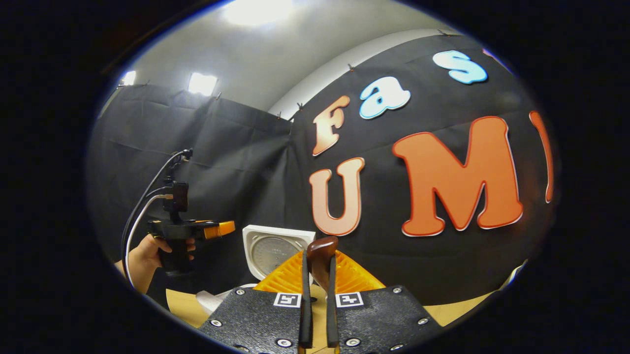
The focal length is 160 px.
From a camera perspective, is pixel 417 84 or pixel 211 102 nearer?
pixel 417 84

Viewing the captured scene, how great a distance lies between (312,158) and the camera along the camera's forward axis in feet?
2.78

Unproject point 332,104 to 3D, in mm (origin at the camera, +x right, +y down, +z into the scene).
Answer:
(88, -489, 800)

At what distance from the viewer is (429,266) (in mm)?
297

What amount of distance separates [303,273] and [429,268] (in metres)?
0.45

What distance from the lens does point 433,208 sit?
325 millimetres

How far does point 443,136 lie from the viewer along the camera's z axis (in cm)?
31.5

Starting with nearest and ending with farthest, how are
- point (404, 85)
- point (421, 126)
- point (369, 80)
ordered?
point (421, 126)
point (404, 85)
point (369, 80)

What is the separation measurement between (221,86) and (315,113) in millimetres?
1836

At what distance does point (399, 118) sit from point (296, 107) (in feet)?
3.93

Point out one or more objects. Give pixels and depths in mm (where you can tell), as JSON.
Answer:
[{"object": "raised cooker lid", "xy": [273, 250]}, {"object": "light wooden tabletop", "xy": [457, 307]}, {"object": "dark brown wooden spoon", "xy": [322, 250], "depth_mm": 116}]

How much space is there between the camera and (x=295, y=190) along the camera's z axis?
3.066 ft

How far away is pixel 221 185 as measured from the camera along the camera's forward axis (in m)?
0.89

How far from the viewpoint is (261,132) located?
1146 mm

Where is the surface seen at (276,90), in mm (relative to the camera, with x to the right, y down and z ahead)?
(-671, -1702, 2185)

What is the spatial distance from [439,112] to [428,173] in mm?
223

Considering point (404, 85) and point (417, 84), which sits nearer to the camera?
point (417, 84)

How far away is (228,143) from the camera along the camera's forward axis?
3.177ft
